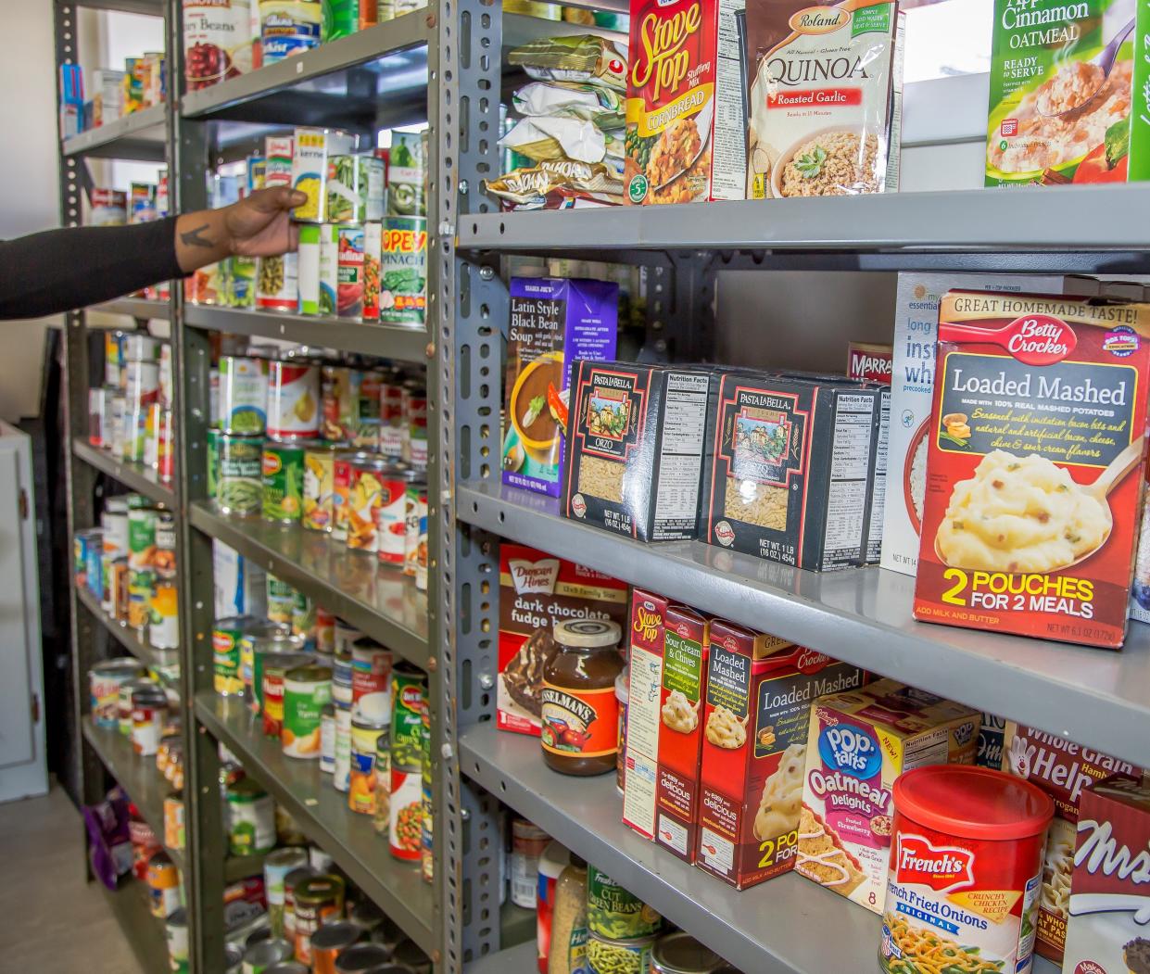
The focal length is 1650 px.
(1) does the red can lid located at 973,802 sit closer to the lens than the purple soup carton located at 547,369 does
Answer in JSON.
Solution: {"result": true}
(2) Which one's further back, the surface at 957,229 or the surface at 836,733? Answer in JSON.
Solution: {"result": "surface at 836,733"}
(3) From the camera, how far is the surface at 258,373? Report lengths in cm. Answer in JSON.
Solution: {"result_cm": 205.1}
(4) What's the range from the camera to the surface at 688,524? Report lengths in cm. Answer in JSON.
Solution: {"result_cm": 121.2}
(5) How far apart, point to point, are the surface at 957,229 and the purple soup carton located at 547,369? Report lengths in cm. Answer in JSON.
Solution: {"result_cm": 49.7}
